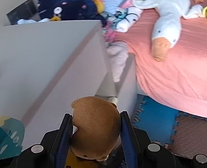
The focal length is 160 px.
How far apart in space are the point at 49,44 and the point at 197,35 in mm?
722

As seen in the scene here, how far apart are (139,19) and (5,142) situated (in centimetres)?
91.3

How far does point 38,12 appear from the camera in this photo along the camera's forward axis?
744 mm

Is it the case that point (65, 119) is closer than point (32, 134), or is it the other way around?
point (65, 119)

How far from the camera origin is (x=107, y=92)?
0.604 m

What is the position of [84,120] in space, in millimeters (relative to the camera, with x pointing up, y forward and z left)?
(-24, 103, 12)

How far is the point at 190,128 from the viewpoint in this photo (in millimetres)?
864

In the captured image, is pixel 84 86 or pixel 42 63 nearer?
pixel 42 63

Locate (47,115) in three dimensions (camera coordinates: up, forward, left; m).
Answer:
(-0.059, 0.286, 0.103)

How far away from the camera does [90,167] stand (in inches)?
32.41

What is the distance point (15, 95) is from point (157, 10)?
3.007 ft

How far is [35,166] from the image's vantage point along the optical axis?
0.064 meters

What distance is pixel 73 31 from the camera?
0.386m

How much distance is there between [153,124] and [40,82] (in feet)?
2.743

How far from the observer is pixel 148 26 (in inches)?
31.99

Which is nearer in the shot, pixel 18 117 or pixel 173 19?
pixel 18 117

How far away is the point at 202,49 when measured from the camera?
25.45 inches

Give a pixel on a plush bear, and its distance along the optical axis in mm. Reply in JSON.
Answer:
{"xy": [95, 120], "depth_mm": 101}
